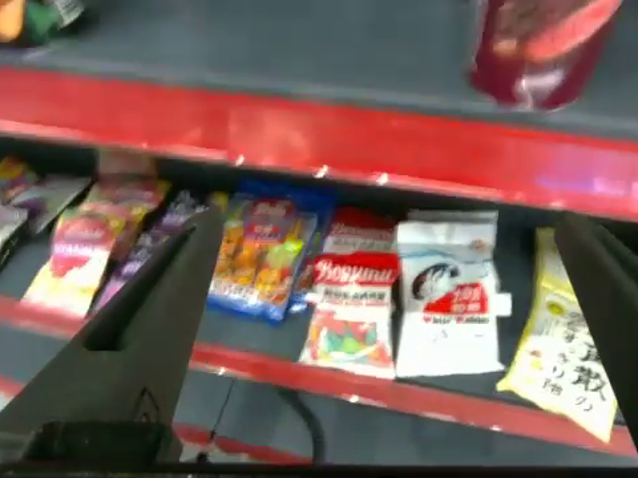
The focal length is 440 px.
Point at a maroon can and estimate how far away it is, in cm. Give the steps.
Location: (538, 48)
Endpoints: (476, 55), (598, 55)
Size in the image = 598 - 476 = 122 px
Physical size: about 5.7 cm
Depth = focal length * physical size / size in the image = 440 * 5.7 / 122 = 20.6 cm
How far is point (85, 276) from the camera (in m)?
0.666
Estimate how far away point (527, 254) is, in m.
0.676
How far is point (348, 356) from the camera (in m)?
0.577
